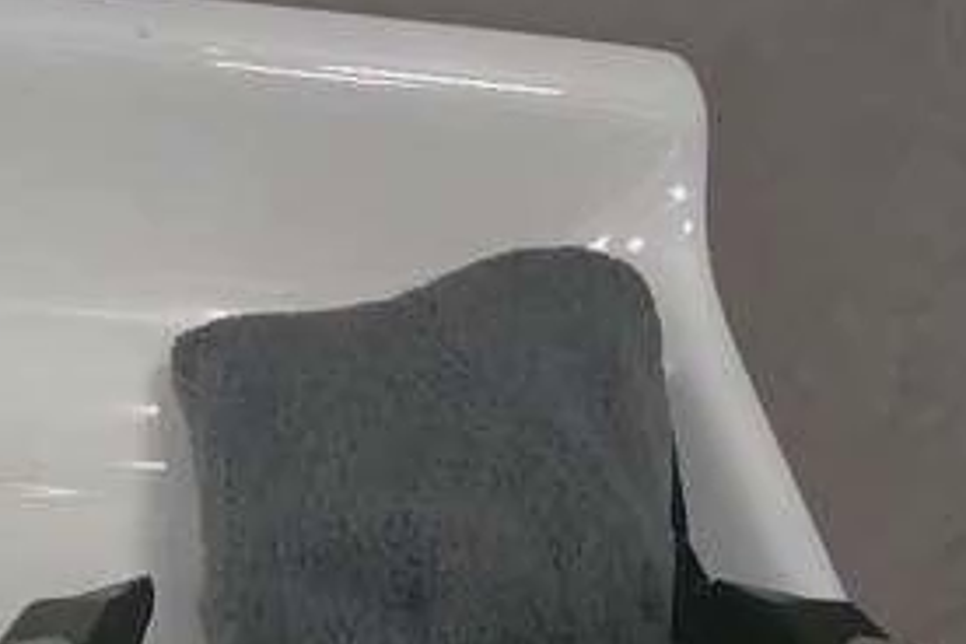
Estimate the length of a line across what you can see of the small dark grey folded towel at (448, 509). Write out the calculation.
Real span ≈ 8.4 cm
Edge pixels: (198, 536), (675, 486)
Span in pixels = sqrt((675 - 198)^2 + (536 - 486)^2) = 480 px
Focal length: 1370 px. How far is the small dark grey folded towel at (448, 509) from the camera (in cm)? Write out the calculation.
Depth = focal length * real span / span in pixels = 1370 * 8.4 / 480 = 24.0 cm
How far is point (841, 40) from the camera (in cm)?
33.9
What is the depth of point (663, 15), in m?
0.33
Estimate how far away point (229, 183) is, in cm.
29.0
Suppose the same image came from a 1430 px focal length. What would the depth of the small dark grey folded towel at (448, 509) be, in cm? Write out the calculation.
Depth = focal length * real span / span in pixels = 1430 * 8.4 / 480 = 25.0 cm
